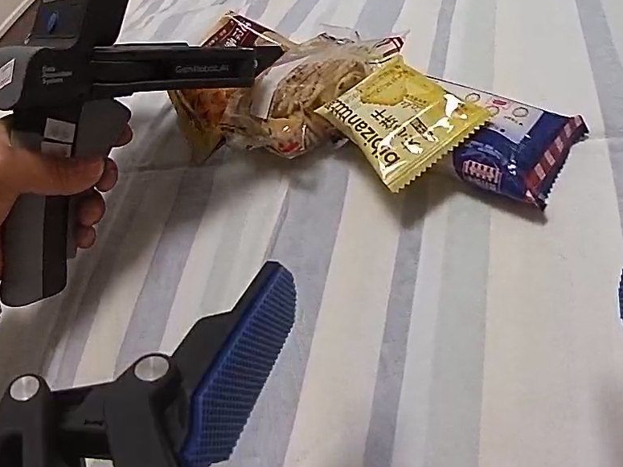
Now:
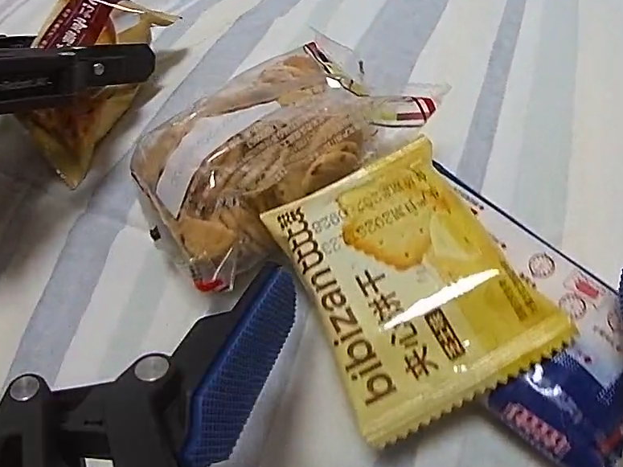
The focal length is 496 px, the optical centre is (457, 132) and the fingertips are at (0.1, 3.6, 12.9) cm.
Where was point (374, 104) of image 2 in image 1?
[368, 50]
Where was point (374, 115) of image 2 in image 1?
[369, 57]
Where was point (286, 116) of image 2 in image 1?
[317, 60]
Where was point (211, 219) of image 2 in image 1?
[287, 117]
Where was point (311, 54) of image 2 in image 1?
[323, 38]
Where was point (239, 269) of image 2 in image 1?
[308, 144]
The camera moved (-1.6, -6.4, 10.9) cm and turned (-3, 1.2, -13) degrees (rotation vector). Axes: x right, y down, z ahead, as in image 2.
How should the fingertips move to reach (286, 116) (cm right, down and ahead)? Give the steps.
In image 1: (317, 60)
Lens distortion: small
With the camera's turn undone = (317, 60) rotated by (3, -1.2, 13) degrees = (327, 2)
Shift in y = 2 - 116 = -114 px
Pixels from centre = 2 - 132 = -130 px
Depth = (focal length × move down - pixels from centre × move ahead) / shift = (496 × (-6.4) - (-130) × 10.9) / (-114) = (-3174.4 - (-1417)) / (-114) = -1757.4 / (-114) = 15.4 cm
Right of the camera ≈ -5.6 cm
Down from the camera ≈ -0.5 cm
Offset = (right, down, depth) - fingertips = (-5.6, -0.5, 15.4) - (0.1, 3.6, 12.9) = (-5.7, -4.1, 2.5) cm
Is that point where the fingertips would close? no
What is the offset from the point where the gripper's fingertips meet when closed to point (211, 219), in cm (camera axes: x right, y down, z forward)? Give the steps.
In image 1: (287, 117)
Lens distortion: too large to triangulate
Depth ≈ 12.6 cm
Right of the camera ≈ -6.9 cm
Down from the camera ≈ 2.5 cm
Offset = (right, down, depth) - fingertips = (-6.9, 2.5, 12.6) - (0.1, 3.6, 12.9) = (-7.0, -1.1, -0.3) cm
Is that point where the fingertips would close? no
